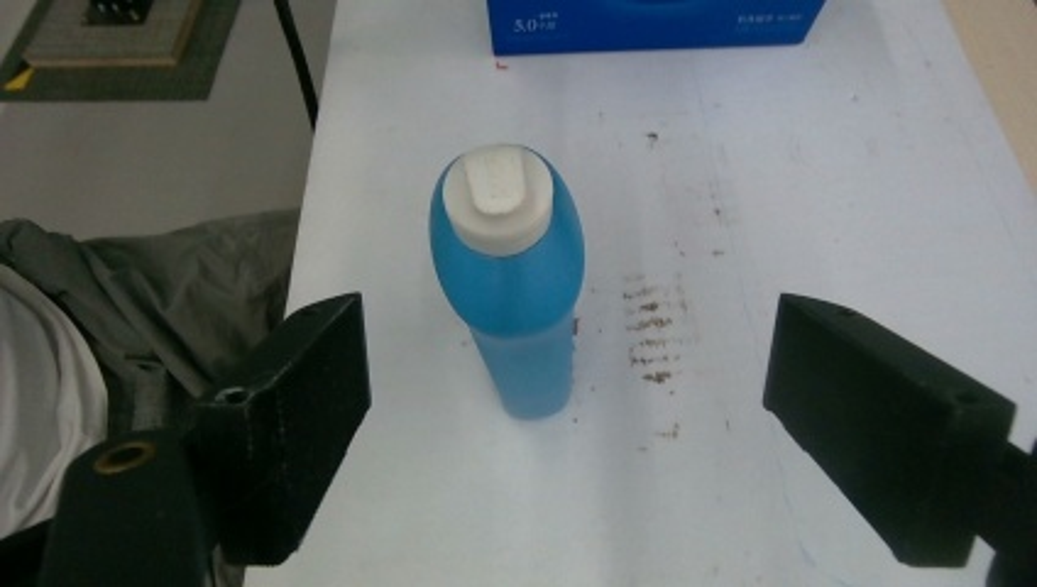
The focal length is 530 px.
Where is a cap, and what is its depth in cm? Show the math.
Location: (497, 187)
Edges: (497, 145), (497, 255)
Size in the image = 255 - 145 = 110 px
True size: about 3.1 cm
Depth = focal length * true size / size in the image = 530 * 3.1 / 110 = 14.9 cm
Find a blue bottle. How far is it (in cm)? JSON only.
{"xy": [505, 236], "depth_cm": 14.9}
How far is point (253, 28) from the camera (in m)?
1.268
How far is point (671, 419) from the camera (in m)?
0.306
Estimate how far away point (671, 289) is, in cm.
33.9
